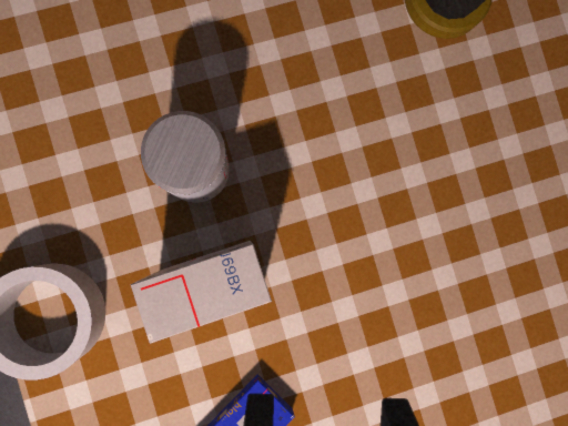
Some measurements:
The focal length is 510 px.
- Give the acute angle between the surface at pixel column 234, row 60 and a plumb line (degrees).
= 90
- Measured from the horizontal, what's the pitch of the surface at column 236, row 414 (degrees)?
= 1
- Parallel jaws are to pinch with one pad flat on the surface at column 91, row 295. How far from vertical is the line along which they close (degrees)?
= 90
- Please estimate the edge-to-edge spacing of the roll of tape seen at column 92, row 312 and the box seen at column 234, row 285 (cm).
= 6
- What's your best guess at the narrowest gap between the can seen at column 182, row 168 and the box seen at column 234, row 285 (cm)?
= 5
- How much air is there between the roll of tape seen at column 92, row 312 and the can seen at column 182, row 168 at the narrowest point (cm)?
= 12
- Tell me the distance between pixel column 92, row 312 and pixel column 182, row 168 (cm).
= 17
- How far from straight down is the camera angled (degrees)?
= 5
